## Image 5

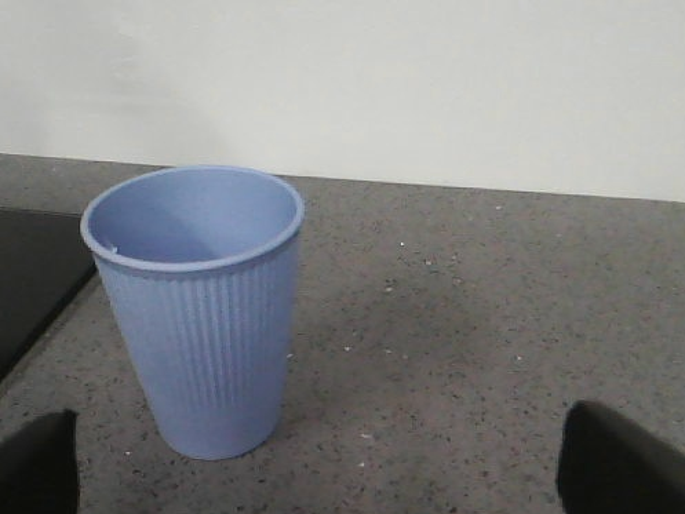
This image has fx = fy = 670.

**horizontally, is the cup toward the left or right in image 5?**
left

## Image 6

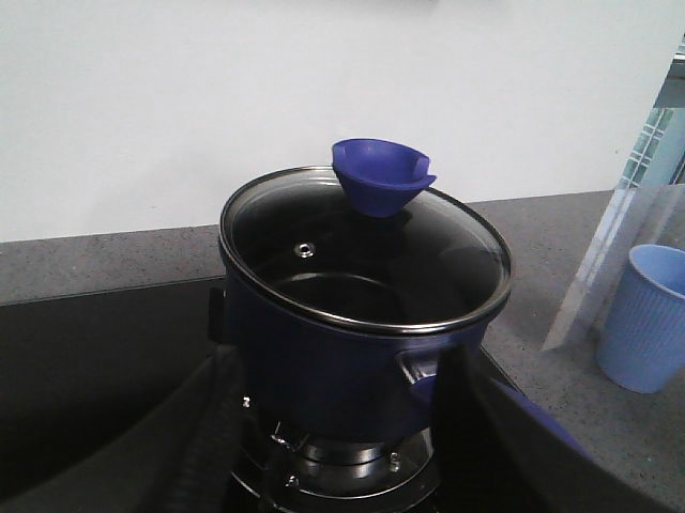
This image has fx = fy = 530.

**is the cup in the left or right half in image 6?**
right

